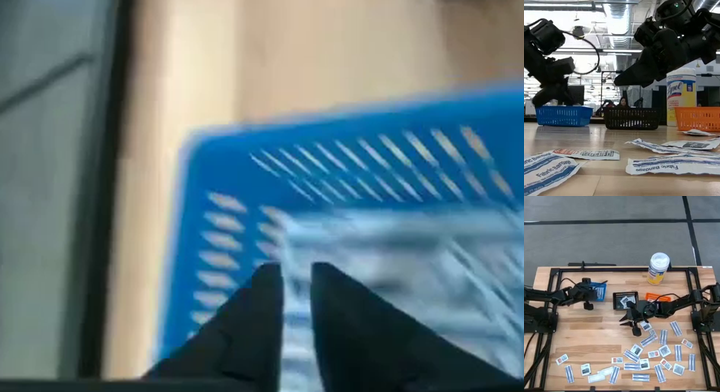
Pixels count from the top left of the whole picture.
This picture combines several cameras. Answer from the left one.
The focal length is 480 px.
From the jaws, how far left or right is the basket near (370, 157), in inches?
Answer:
0.9 inches right.
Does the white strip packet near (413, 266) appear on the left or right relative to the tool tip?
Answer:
Right.
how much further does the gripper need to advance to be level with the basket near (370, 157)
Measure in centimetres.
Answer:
3.6 centimetres.
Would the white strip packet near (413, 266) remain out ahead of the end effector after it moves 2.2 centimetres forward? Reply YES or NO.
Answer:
YES.
